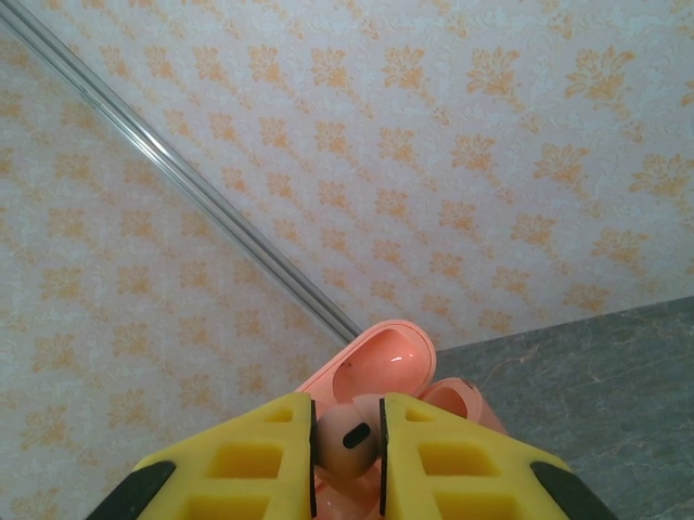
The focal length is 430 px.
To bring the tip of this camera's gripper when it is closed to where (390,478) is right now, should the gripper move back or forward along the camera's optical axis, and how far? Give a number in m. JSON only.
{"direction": "back", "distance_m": 0.028}

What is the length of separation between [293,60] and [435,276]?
0.366 metres

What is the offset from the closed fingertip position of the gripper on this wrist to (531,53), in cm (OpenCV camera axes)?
(17.2, -22.9, 30.7)

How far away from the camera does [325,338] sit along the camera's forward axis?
2.713 ft

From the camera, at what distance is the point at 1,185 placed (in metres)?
0.585

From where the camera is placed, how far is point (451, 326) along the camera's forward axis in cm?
71.6

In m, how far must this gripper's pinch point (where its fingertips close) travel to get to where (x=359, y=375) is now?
0.021

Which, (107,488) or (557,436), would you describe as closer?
(557,436)

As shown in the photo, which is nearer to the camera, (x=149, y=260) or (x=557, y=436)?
(x=557, y=436)

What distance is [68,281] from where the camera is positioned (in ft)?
1.955

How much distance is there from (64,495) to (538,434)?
581mm

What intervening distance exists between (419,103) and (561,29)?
0.513 feet

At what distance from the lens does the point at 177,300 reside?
679 millimetres

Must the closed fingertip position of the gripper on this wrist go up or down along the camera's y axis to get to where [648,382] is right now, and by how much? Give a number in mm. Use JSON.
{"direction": "down", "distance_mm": 99}

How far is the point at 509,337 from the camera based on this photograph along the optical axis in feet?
2.163

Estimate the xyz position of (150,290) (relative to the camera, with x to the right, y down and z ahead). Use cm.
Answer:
(-31.4, 5.4, 65.9)

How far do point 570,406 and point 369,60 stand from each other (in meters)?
0.464

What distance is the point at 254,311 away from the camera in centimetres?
75.4

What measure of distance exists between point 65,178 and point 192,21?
1.015 ft

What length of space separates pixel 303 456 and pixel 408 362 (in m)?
0.053

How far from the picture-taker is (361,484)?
90 mm

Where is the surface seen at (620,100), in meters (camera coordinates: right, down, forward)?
(0.252, -0.146, 0.393)

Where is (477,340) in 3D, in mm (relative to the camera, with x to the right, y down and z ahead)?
(212, 141, 710)

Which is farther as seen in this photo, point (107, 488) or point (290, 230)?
point (290, 230)

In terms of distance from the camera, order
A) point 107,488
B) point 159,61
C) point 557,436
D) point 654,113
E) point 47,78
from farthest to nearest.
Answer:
1. point 47,78
2. point 159,61
3. point 107,488
4. point 557,436
5. point 654,113

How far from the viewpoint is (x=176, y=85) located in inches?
24.81

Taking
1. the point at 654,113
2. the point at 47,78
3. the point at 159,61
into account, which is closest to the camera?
the point at 654,113
